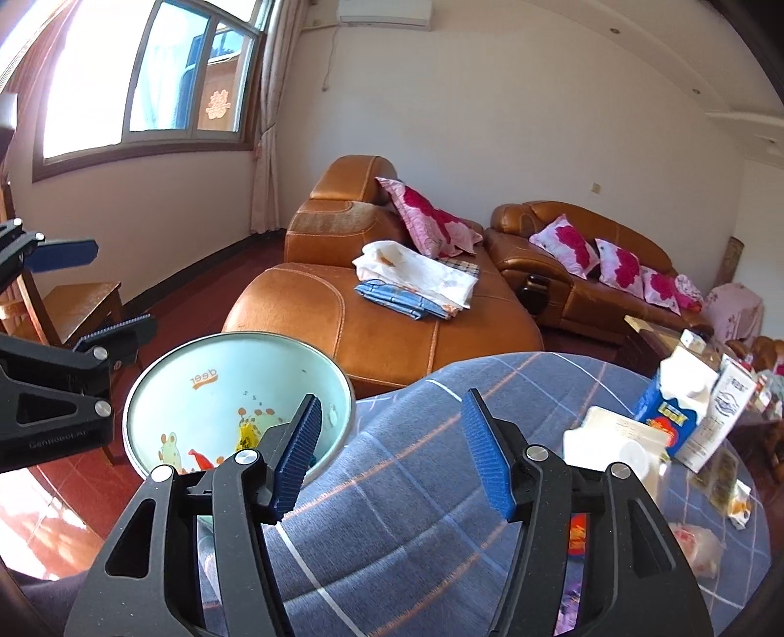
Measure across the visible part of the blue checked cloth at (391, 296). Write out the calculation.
Real size ≈ 27.5 cm
Edge pixels: (360, 283), (444, 318)
Size in the image = √((444 − 360)² + (318 − 283)²) = 91 px
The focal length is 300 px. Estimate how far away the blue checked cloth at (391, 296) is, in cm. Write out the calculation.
Distance from the camera = focal length × real size ÷ size in the image = 300 × 27.5 ÷ 91 = 90.7 cm
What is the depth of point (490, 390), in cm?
27.7
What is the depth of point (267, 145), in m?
1.98
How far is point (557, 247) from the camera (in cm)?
178.2
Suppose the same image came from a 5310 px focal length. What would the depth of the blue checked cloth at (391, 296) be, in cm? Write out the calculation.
Distance from the camera = focal length × real size ÷ size in the image = 5310 × 27.5 ÷ 91 = 1604.7 cm
